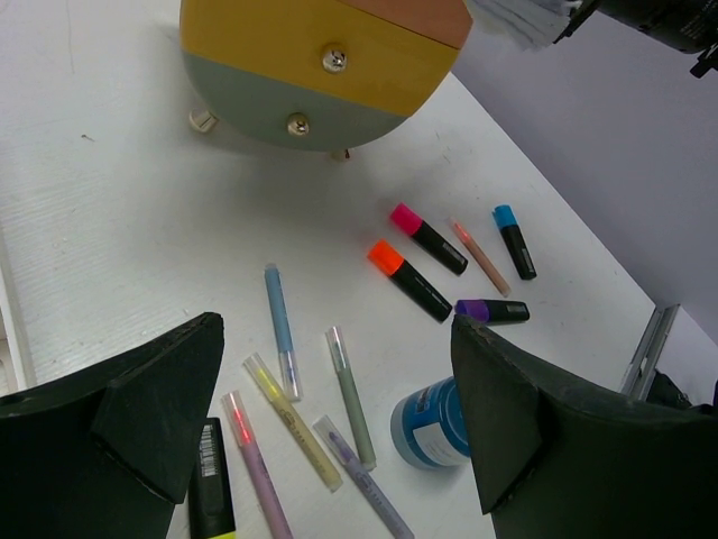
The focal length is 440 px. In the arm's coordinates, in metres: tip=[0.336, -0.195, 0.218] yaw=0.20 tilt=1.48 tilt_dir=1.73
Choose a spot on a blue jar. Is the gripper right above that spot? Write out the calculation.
Blue jar: at (427, 420)
Going straight down, the gripper lands at: (206, 445)
Gap right in the image ≈ 0.151 m
Gap up in the image ≈ 0.025 m
Image right, in the arm's axes = (cos(yaw), sin(yaw)) = (cos(0.20), sin(0.20)) = (0.980, 0.199)
Image up, in the arm's axes = (-sin(yaw), cos(yaw)) = (-0.199, 0.980)
Move = gap right × image right + gap up × image up = 0.151 × (0.980, 0.199) + 0.025 × (-0.199, 0.980) = (0.143, 0.055) m
Goal = tip + move = (0.336, -0.195) + (0.143, 0.055) = (0.479, -0.140) m
Length of the move = √(0.143² + 0.055²) = 0.153 m
Lined up (within 0.02 m)? 0.153 ≥ 0.02, so no
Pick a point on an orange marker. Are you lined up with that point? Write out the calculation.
Orange marker: at (393, 264)
Going straight down, the gripper lands at: (206, 445)
Gap right in the image ≈ 0.148 m
Gap up in the image ≈ 0.188 m
Image right, in the arm's axes = (cos(yaw), sin(yaw)) = (cos(0.20), sin(0.20)) = (0.980, 0.199)
Image up, in the arm's axes = (-sin(yaw), cos(yaw)) = (-0.199, 0.980)
Move = gap right × image right + gap up × image up = 0.148 × (0.980, 0.199) + 0.188 × (-0.199, 0.980) = (0.108, 0.214) m
Goal = tip + move = (0.336, -0.195) + (0.108, 0.214) = (0.444, 0.019) m
Length of the move = √(0.108² + 0.214²) = 0.240 m
Lined up (within 0.02 m)? 0.240 ≥ 0.02, so no
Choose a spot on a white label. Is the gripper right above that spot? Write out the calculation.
White label: at (438, 448)
Going straight down, the gripper lands at: (206, 445)
Gap right in the image ≈ 0.160 m
Gap up in the image ≈ 0.005 m
Image right, in the arm's axes = (cos(yaw), sin(yaw)) = (cos(0.20), sin(0.20)) = (0.980, 0.199)
Image up, in the arm's axes = (-sin(yaw), cos(yaw)) = (-0.199, 0.980)
Move = gap right × image right + gap up × image up = 0.160 × (0.980, 0.199) + 0.005 × (-0.199, 0.980) = (0.156, 0.037) m
Goal = tip + move = (0.336, -0.195) + (0.156, 0.037) = (0.492, -0.158) m
Length of the move = √(0.156² + 0.037²) = 0.160 m
Lined up (within 0.02 m)? 0.160 ≥ 0.02, so no
